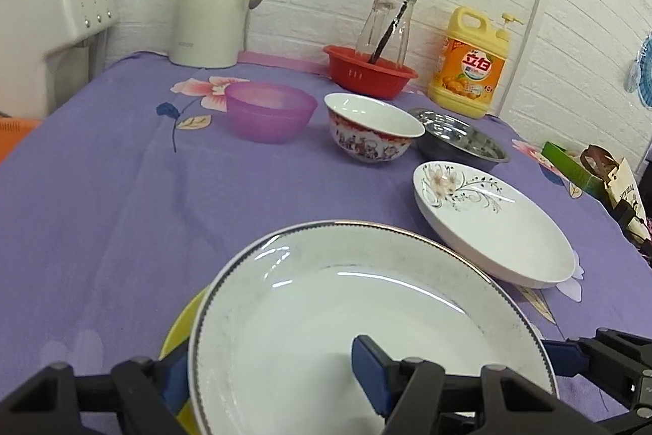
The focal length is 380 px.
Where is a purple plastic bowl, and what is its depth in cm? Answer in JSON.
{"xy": [271, 113], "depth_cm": 34.2}
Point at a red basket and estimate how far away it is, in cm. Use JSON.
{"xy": [383, 79], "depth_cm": 58.6}
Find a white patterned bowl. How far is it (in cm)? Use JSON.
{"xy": [374, 131], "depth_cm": 33.3}
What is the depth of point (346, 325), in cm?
17.6
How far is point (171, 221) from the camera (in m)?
0.252
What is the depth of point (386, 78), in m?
0.585
